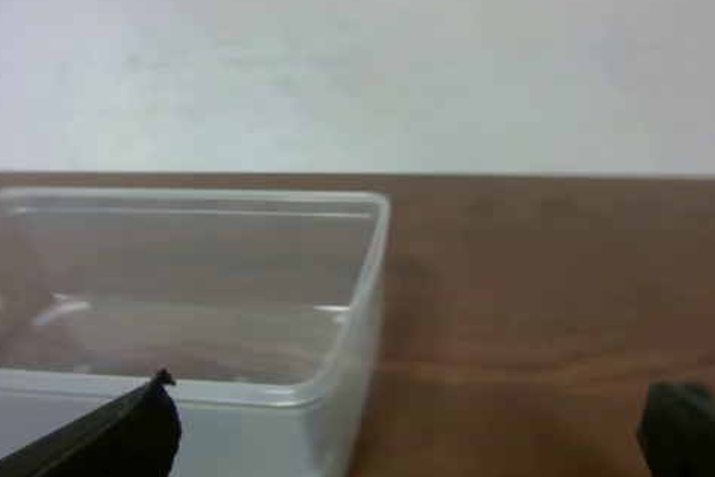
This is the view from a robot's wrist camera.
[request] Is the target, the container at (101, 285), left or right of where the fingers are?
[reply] left
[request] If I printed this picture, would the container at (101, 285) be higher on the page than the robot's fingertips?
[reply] yes
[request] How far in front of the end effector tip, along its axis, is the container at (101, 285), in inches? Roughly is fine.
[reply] 11 in
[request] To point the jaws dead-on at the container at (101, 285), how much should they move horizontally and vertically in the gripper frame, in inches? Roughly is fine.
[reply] 10 in left / 5 in down
